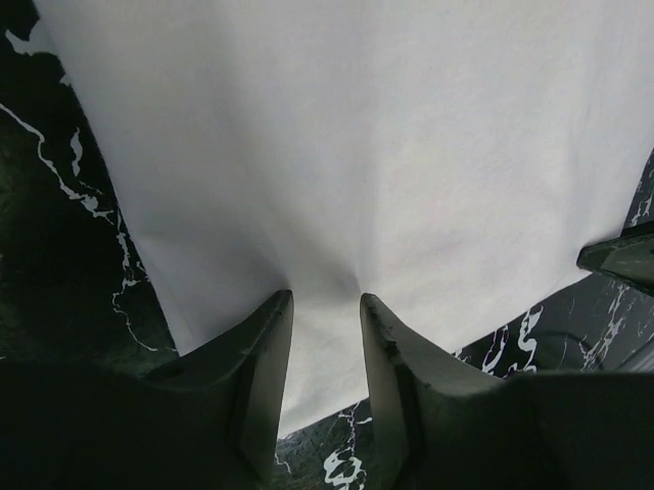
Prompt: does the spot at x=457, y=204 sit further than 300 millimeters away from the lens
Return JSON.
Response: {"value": false}

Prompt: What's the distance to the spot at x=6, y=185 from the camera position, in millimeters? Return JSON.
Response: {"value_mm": 99}

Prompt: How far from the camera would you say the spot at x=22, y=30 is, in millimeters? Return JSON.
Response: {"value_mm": 89}

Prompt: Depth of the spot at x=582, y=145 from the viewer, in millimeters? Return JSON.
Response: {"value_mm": 205}

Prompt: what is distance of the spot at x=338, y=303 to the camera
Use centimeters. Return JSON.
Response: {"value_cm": 16.4}

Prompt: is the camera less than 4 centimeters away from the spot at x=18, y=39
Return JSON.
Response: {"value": false}

